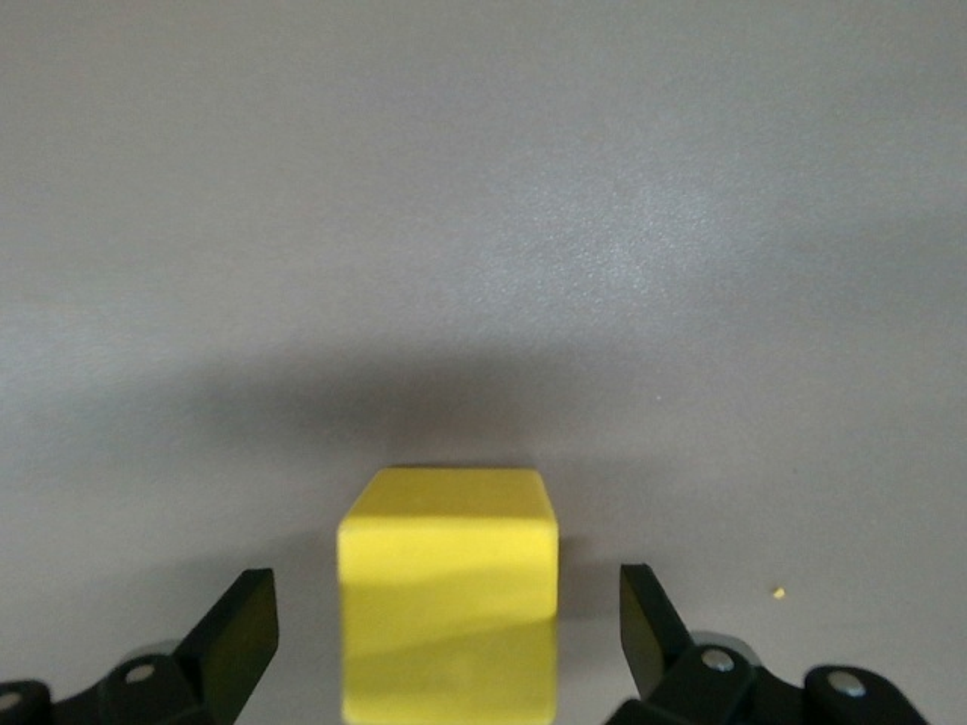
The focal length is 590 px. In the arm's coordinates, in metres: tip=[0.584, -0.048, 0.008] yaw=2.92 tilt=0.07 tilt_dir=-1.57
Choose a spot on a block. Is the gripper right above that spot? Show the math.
Block: at (449, 583)
Where the gripper would land: (448, 577)
Error right in the image ≈ 0.003 m
Error up in the image ≈ 0.011 m
Image right, in the arm's axes = (cos(yaw), sin(yaw)) = (cos(2.92), sin(2.92)) = (-0.976, 0.220)
Image up, in the arm's axes = (-sin(yaw), cos(yaw)) = (-0.220, -0.976)
Move = error right · image right + error up · image up = 0.003 · (-0.976, 0.220) + 0.011 · (-0.220, -0.976) = (-0.005, -0.010) m
New position = tip + move = (0.584, -0.048) + (-0.005, -0.010) = (0.579, -0.058) m
Length of the move = √((-0.005)² + (-0.010)²) = 0.011 m
Lined up (within 0.02 m)? 0.011 < 0.02, so yes
